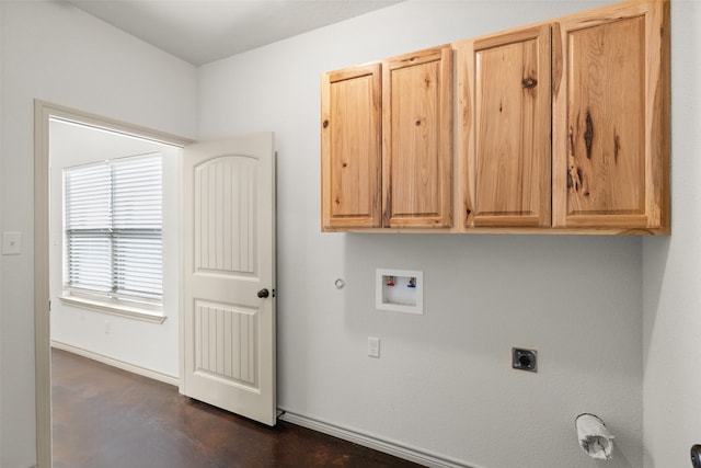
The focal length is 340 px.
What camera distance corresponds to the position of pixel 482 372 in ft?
6.11

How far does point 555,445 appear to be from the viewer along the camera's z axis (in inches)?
66.8

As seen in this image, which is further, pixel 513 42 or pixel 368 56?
pixel 368 56

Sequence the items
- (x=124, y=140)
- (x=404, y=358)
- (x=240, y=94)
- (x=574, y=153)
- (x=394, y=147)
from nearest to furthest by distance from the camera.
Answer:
(x=574, y=153), (x=394, y=147), (x=404, y=358), (x=240, y=94), (x=124, y=140)

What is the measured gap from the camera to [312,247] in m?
2.38

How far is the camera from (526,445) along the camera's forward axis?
5.78 feet

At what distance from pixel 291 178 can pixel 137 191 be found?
1.97 metres

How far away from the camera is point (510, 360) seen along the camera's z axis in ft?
5.89

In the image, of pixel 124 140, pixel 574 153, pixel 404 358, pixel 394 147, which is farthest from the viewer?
pixel 124 140

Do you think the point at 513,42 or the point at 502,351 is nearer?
the point at 513,42

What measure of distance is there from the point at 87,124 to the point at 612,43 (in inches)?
113

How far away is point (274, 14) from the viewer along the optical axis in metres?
2.18

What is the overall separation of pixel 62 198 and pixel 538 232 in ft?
16.7

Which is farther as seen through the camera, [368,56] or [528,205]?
[368,56]

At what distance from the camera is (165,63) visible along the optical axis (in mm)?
2635

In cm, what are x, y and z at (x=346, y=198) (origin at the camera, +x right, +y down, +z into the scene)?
(-2, -20, 187)

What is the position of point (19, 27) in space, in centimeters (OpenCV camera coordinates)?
(-183, -114, 186)

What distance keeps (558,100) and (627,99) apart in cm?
22

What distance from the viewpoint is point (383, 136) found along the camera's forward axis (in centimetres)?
175

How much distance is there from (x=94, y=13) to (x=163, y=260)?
195 cm

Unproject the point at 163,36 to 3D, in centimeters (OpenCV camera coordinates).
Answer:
(-134, -142, 242)

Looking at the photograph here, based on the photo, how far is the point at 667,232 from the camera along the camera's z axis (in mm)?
1219

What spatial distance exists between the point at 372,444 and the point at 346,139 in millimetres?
1904
